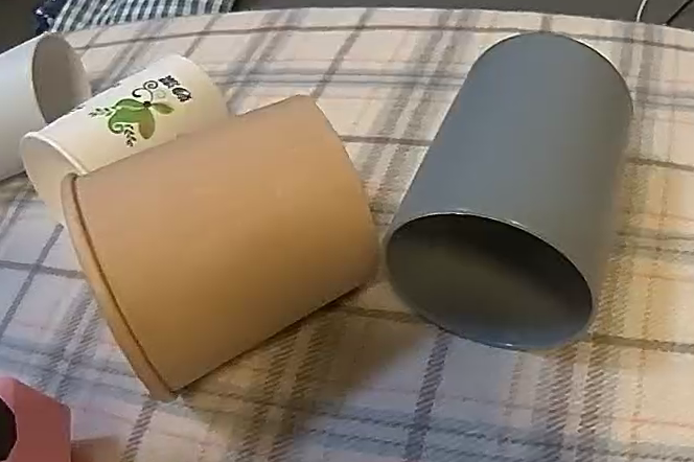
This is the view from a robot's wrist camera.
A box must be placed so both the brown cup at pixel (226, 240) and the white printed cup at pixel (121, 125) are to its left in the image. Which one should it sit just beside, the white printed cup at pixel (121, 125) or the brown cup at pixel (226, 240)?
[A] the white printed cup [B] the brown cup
[B] the brown cup

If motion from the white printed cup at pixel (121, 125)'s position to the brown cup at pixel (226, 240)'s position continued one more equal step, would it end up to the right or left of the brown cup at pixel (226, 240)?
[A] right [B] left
[A] right

